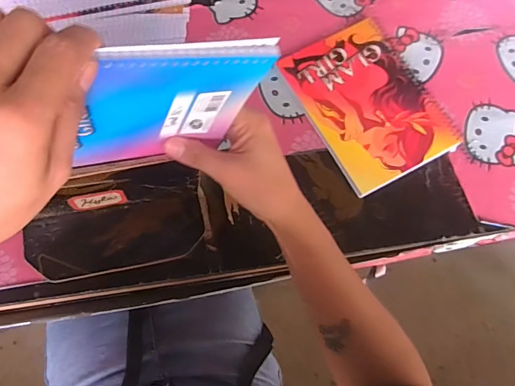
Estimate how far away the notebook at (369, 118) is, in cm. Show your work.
Endpoints: (324, 38), (410, 172)
Physical size: about 19.6 cm
Apparent size = sqrt((410 - 324)^2 + (172 - 38)^2) = 159 px
Focal length: about 420 px
Depth = focal length * physical size / apparent size = 420 * 19.6 / 159 = 51.8 cm
